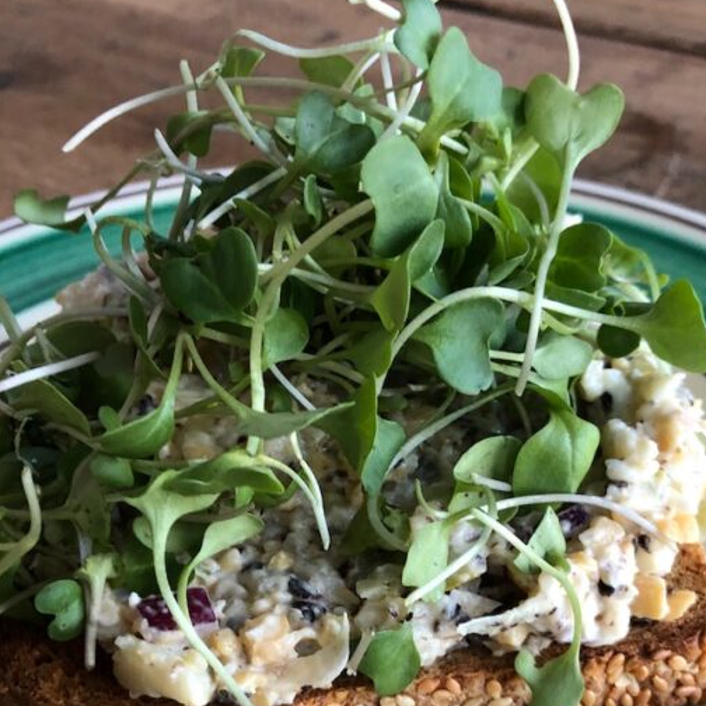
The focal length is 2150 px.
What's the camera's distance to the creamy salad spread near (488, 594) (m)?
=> around 0.310 m
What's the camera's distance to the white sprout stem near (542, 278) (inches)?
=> around 12.0 in
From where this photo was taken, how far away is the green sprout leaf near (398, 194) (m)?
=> around 0.293 m
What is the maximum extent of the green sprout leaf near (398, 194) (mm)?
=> around 16 mm
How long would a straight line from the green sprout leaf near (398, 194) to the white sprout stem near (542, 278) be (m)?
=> around 0.025 m
